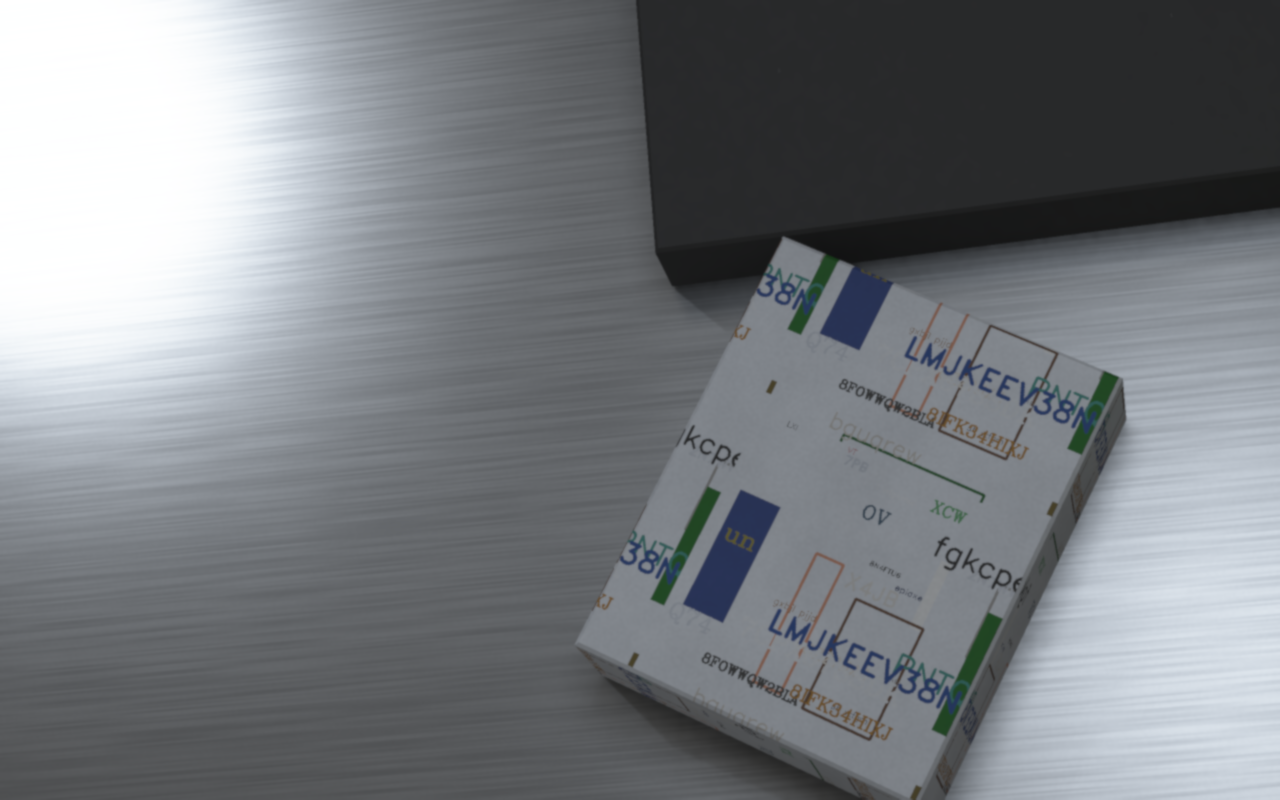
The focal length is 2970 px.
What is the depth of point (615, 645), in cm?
59.7
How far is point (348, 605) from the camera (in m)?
0.64
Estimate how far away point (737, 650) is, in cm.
59.2
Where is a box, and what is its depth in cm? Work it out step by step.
Pixel: (855, 528)
Opposite edges: (749, 744), (957, 309)
Apparent size = √((957 − 749)² + (744 − 309)²) = 482 px
True size ≈ 9.8 cm
Depth = focal length × true size / apparent size = 2970 × 9.8 / 482 = 60.4 cm
